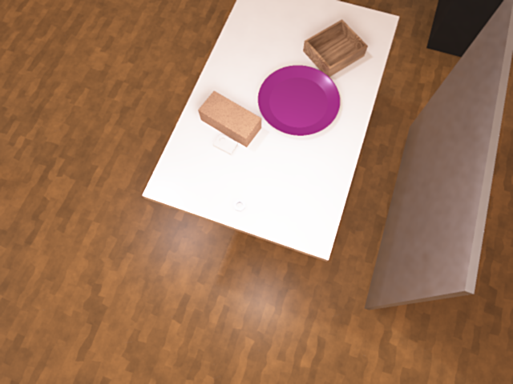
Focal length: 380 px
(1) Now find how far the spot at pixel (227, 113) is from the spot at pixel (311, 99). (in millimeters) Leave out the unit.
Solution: 286
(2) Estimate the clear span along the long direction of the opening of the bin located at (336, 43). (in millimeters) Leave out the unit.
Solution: 145
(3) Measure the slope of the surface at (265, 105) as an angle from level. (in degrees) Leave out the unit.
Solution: 21
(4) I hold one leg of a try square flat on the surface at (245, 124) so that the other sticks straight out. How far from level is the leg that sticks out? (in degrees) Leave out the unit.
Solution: 90
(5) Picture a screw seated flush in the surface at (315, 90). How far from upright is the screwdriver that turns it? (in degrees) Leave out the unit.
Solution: 0
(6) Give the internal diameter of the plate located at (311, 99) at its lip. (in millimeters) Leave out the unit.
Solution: 263
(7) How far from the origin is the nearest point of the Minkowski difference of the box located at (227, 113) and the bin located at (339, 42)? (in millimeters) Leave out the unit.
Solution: 289
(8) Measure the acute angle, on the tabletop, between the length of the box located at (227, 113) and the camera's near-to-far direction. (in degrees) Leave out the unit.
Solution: 54
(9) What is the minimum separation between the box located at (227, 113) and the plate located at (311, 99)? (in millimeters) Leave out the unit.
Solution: 20
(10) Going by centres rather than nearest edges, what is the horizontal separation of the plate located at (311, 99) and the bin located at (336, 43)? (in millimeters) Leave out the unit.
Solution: 233
